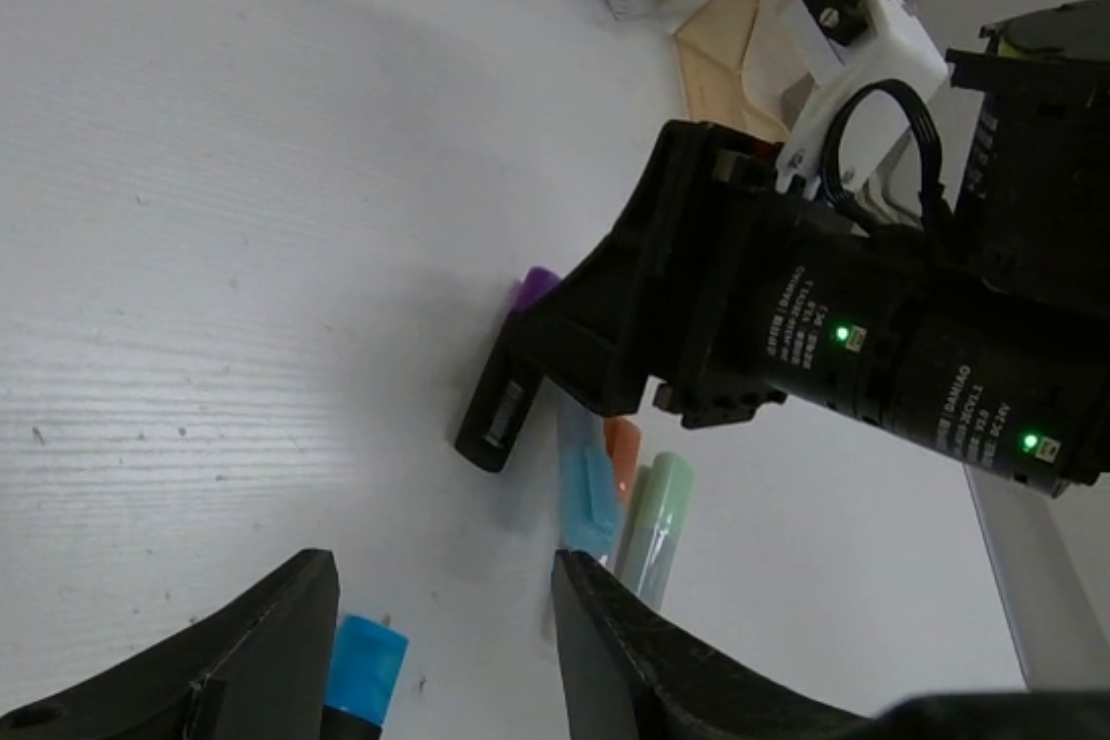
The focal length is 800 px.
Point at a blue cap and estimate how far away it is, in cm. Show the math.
Position in the image: (367, 647)
Edges: (348, 713), (378, 623)
Span in the image = √((378 − 348)² + (713 − 623)²) = 95 px
Actual span ≈ 3.2 cm
Distance from the camera = focal length × actual span / span in the image = 800 × 3.2 / 95 = 26.9 cm
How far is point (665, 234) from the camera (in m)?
0.25
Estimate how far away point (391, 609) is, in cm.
29.4
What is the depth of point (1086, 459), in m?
0.20
